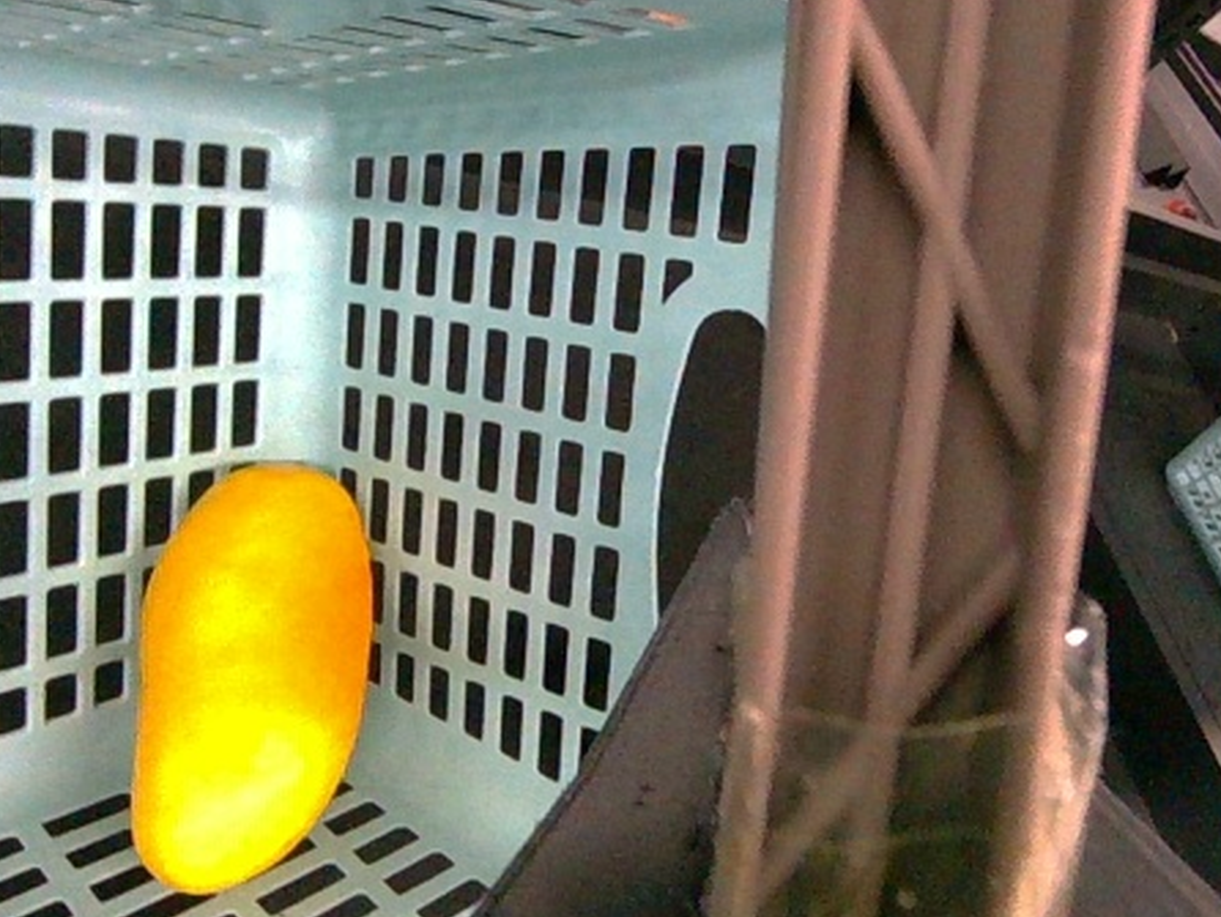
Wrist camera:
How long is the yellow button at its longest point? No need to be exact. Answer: There isn't a yellow button in this view.
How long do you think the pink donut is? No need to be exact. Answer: The camera can't see the pink donut from here.
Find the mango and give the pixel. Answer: 253,672
